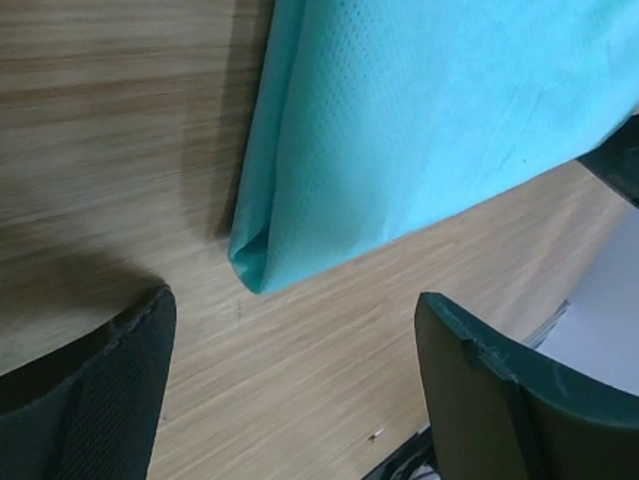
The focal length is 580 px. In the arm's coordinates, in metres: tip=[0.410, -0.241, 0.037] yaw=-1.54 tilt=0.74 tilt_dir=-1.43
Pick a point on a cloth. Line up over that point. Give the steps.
Cloth: pixel (473, 24)
Going straight down, the gripper lands at: (280, 279)
Error right in the image ≈ 0.066 m
Error up in the image ≈ 0.051 m
Image right, in the arm's axes = (cos(yaw), sin(yaw)) = (cos(-1.54), sin(-1.54)) = (0.031, -1.000)
Image up, in the arm's axes = (-sin(yaw), cos(yaw)) = (1.000, 0.031)
Move = error right × image right + error up × image up = 0.066 × (0.031, -1.000) + 0.051 × (1.000, 0.031) = (0.053, -0.064) m
Target = tip + move = (0.410, -0.241) + (0.053, -0.064) = (0.463, -0.305) m
Length of the move = √(0.053² + (-0.064)²) = 0.083 m
Lined up already (within 0.02 m)? 0.083 ≥ 0.02, so no
